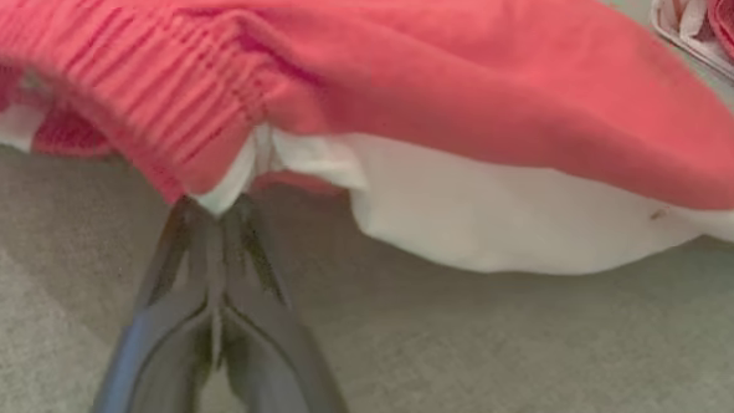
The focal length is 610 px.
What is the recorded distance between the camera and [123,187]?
14.8 centimetres

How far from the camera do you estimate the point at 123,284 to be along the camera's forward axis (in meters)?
0.130

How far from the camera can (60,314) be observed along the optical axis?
0.389 feet

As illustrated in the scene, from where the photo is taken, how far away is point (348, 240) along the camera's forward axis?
0.543 ft

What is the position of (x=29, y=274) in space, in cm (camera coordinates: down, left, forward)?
(1.6, 7.3, 12.2)

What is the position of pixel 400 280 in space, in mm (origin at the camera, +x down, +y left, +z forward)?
(19, -8, 163)

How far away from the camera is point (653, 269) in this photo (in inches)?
8.16

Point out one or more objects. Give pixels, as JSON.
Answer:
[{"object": "garment", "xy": [363, 49]}]

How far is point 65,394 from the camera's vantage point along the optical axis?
0.356 ft

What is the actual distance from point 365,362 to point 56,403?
0.066m

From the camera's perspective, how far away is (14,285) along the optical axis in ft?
0.388

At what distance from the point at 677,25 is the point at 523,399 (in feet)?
0.998

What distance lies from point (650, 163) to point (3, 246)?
139 mm

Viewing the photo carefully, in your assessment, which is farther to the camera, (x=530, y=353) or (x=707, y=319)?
(x=707, y=319)

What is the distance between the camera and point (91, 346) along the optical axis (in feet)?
0.383

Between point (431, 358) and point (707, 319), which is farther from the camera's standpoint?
point (707, 319)

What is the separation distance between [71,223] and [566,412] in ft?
0.402
